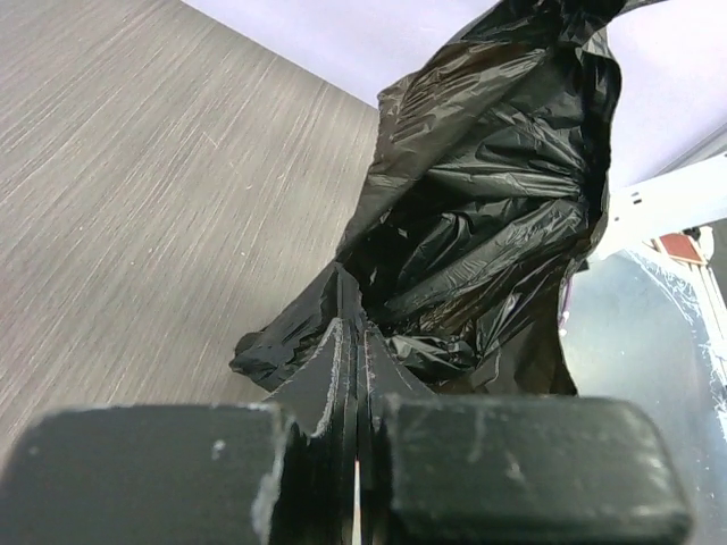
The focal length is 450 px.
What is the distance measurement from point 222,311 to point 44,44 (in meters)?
0.388

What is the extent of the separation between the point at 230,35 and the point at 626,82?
0.599 metres

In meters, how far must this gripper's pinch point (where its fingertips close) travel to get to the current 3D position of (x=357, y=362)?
0.046

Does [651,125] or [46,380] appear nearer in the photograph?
[46,380]

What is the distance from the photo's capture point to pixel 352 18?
26.22 inches

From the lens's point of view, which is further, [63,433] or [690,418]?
[690,418]

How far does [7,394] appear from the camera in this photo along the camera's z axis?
331 mm

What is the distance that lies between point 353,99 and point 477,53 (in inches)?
21.99

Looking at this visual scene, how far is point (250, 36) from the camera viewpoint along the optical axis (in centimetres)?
68.2

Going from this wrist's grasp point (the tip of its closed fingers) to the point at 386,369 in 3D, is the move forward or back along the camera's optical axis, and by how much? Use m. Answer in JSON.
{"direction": "back", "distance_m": 0.050}

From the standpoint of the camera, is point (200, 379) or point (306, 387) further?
point (200, 379)

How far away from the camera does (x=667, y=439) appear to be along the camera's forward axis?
0.610m

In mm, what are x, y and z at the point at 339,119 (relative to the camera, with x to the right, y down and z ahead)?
(-38, -234, 671)

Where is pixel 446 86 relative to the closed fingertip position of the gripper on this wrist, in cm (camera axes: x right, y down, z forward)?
(3.9, -9.9, 4.0)

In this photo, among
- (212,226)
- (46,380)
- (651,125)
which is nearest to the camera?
(46,380)

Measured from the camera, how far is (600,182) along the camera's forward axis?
0.217m

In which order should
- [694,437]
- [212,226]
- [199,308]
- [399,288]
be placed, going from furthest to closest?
[694,437] → [212,226] → [199,308] → [399,288]

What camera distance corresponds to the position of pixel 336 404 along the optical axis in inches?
3.12

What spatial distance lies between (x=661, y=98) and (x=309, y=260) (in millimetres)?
595

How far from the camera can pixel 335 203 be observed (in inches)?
22.72

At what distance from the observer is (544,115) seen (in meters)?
0.208

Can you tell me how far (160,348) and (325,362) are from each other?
34.3 centimetres

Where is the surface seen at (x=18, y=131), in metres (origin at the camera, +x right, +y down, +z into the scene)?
(-0.348, -0.145, 0.444)

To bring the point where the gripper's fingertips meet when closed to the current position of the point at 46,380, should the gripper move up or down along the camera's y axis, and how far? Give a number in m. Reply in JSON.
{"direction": "down", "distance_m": 0.065}

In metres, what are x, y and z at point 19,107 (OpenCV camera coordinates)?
(-0.358, -0.174, 0.458)

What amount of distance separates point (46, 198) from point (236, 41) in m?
0.387

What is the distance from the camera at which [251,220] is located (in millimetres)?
508
